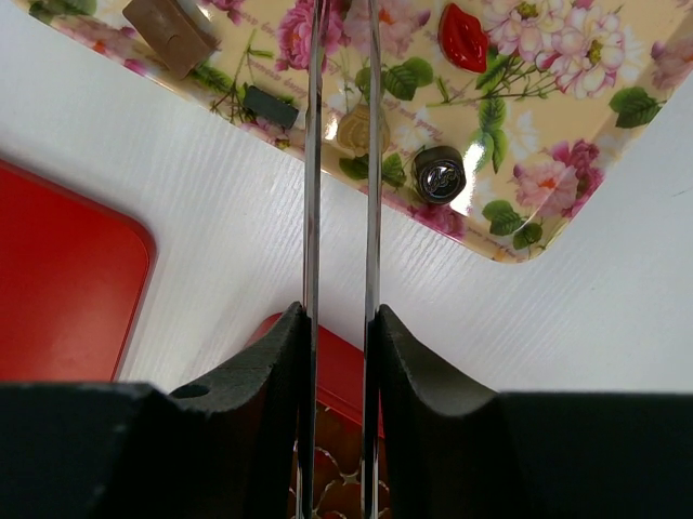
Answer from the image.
Q1. How far is the spot at (x=4, y=293) away from the spot at (x=15, y=158), in centimetres? Just the number.
A1. 9.3

Q2. What's the camera depth reading for the spot at (x=43, y=287), in centimetres? Just the number.
A2. 26.5

Q3. Is the spot at (x=82, y=285) less than 40 cm from the camera? True or false?
A3. true

Q4. From this vantage point, how far off is the spot at (x=546, y=131), in centimetres? Just the number.
A4. 21.1

Q5. Ranking the spot at (x=4, y=293) and the spot at (x=15, y=158) by distance from the camera, which comes out farther?
A5. spot at (x=4, y=293)

Q6. How far is the spot at (x=8, y=201) from me, looking through this camera, in centimetres? Just the number.
A6. 24.1

Q7. Give me the depth of the spot at (x=675, y=382). Use centimetres. Just the number.
A7. 27.4

